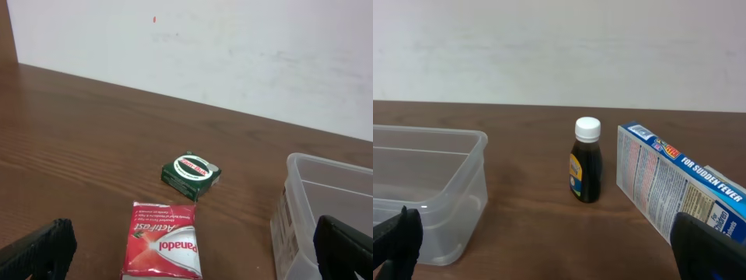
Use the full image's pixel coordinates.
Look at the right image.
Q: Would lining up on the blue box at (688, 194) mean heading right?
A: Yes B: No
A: A
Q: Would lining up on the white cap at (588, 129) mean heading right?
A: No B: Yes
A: B
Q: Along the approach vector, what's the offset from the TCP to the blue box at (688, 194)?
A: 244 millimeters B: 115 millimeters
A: B
